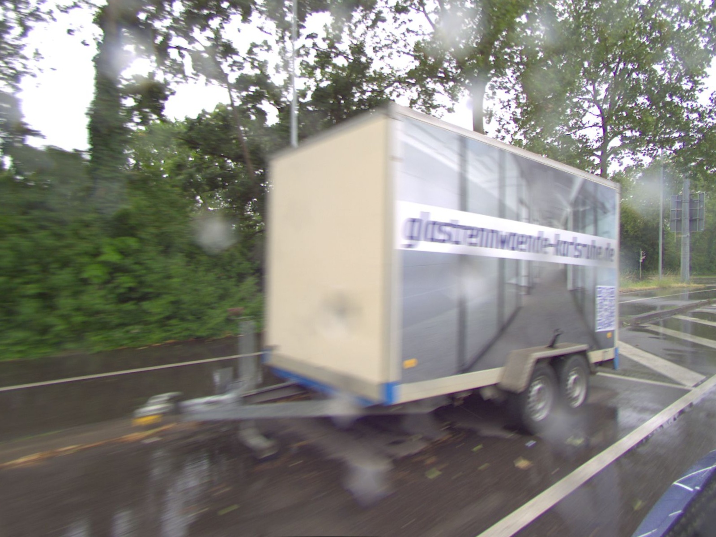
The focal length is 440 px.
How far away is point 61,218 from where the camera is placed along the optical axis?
23.7 ft

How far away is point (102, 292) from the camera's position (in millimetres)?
6776

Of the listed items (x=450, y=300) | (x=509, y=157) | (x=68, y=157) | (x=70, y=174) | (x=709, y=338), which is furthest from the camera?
(x=709, y=338)

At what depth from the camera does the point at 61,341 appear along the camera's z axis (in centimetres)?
655

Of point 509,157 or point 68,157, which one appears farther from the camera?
point 68,157

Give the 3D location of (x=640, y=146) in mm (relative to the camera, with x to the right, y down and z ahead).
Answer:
(12925, -5408, 21166)

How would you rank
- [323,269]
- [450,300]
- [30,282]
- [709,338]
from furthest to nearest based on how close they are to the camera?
[709,338], [30,282], [323,269], [450,300]

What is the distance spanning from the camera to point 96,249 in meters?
7.58

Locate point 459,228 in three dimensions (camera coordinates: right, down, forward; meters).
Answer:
(0.85, -0.32, 3.80)

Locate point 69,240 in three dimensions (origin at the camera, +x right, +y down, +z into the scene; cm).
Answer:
(-452, -42, 669)

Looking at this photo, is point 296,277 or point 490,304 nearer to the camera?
point 490,304

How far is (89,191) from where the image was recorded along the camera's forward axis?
7576 mm

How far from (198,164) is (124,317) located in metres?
6.74

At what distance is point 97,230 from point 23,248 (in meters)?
1.26

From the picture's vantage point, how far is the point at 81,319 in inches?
252

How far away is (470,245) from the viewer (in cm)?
388

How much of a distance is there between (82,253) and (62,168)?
6.94 feet

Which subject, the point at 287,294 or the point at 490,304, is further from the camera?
the point at 287,294

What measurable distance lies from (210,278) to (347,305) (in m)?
7.38

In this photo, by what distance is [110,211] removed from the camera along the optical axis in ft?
25.2

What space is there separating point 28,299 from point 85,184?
211cm

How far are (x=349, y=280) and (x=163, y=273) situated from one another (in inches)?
211

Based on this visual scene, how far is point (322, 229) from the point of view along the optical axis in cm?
403
